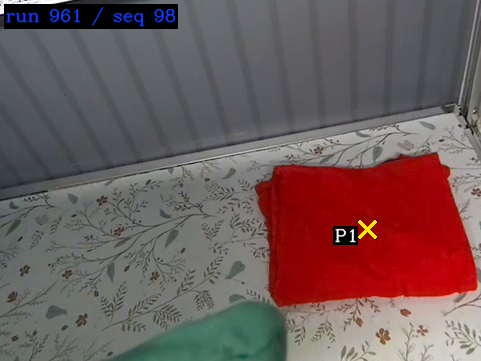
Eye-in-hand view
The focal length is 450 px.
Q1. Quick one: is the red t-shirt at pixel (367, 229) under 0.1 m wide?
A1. No.

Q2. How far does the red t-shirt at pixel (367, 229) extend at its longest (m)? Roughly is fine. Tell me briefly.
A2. I'd guess 0.25 m.

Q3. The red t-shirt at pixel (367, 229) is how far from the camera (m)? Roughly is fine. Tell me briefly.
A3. Somewhere near 0.58 m.

